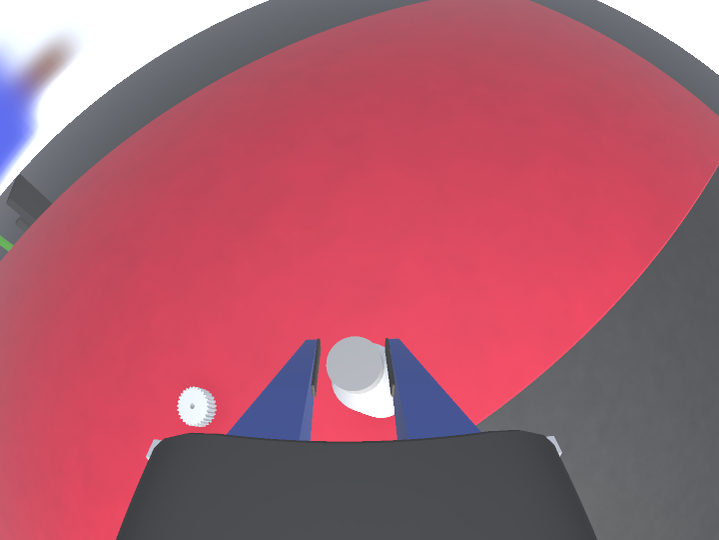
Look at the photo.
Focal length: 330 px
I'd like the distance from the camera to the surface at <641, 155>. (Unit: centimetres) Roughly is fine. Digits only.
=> 37
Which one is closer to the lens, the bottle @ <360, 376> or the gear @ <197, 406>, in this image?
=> bottle
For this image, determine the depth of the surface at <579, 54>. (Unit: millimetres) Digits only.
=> 524
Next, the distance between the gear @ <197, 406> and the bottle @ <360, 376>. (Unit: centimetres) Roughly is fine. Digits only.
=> 23
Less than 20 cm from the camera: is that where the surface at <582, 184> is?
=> No
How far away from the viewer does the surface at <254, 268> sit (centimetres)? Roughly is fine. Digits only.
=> 39
